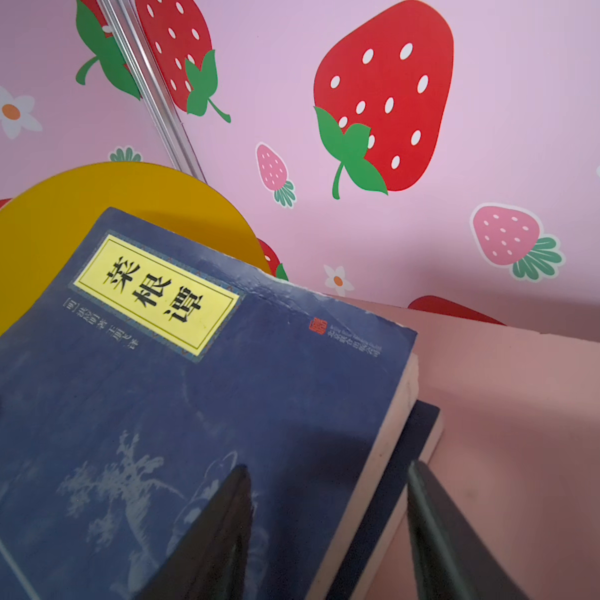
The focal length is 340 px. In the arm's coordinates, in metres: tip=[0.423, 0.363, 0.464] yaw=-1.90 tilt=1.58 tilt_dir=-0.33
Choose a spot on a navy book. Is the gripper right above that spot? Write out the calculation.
Navy book: at (173, 367)
Going straight down, the gripper lands at: (339, 521)
Offset right in the image ≈ -0.062 m
Offset up in the image ≈ 0.052 m
Image right, in the arm's axes = (cos(yaw), sin(yaw)) = (cos(-1.90), sin(-1.90)) = (-0.323, -0.946)
Image up, in the arm's axes = (-sin(yaw), cos(yaw)) = (0.946, -0.323)
Move = offset right × image right + offset up × image up = -0.062 × (-0.323, -0.946) + 0.052 × (0.946, -0.323) = (0.069, 0.042) m
New position = tip + move = (0.423, 0.363) + (0.069, 0.042) = (0.492, 0.405) m
Length of the move = √(0.069² + 0.042²) = 0.081 m
Lined up (within 0.02 m)? 0.081 ≥ 0.02, so no
